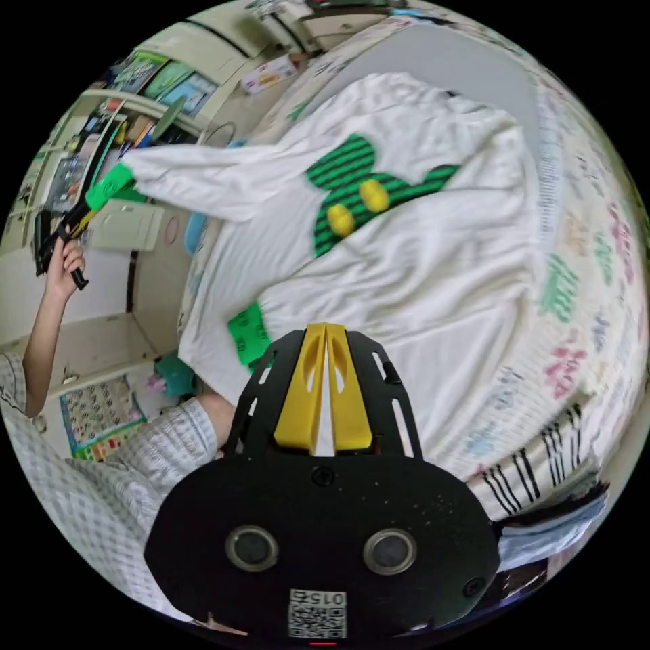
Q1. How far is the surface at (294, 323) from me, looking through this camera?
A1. about 287 mm

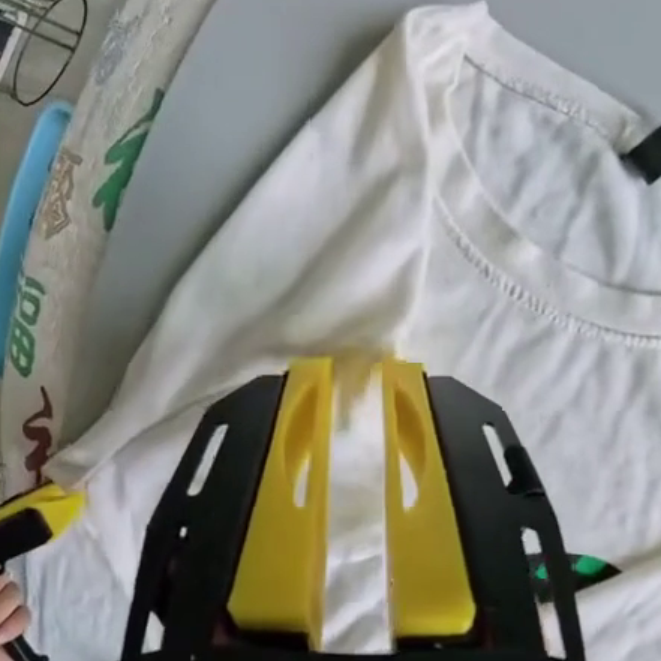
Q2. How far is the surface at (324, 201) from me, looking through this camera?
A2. about 146 mm

